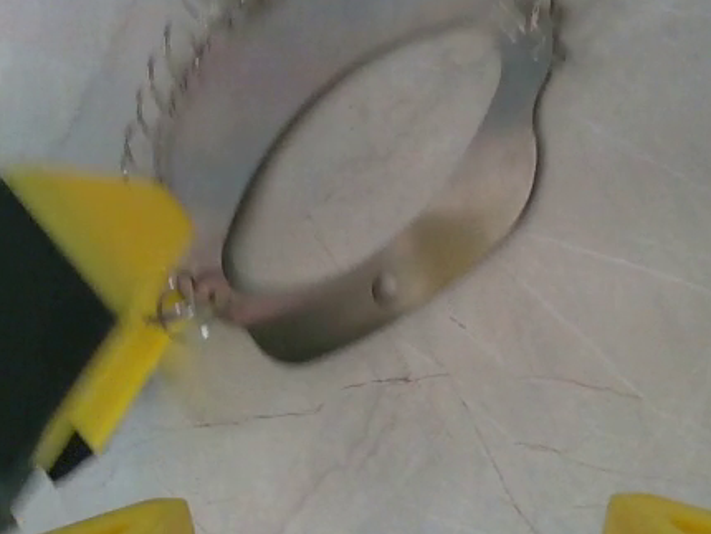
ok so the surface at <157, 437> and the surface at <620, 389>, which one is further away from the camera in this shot Farther: the surface at <157, 437>
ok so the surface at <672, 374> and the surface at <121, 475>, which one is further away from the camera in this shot Farther: the surface at <121, 475>
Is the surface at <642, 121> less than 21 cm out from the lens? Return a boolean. true
